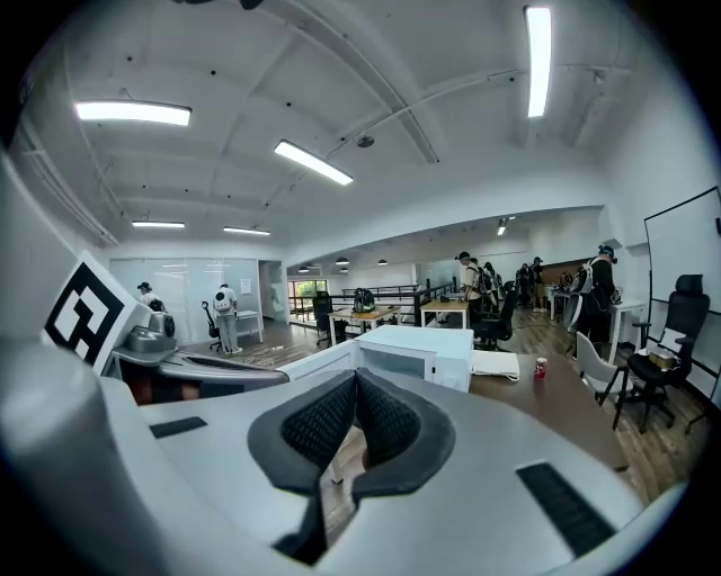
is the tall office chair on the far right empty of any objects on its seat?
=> No, there's something sitting on its seat.
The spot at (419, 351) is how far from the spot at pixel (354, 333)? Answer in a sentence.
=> The distance of the spot at pixel (354, 333) from the spot at (419, 351) is about 11.1 ft.
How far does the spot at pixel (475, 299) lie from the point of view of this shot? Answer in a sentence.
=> From the lens, the spot at pixel (475, 299) is about 8.8 ft away.
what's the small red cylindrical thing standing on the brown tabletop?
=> a drink can
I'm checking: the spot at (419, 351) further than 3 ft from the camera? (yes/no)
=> No
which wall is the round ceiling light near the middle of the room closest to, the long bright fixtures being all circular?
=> the long fixtures are rectangular, not circular
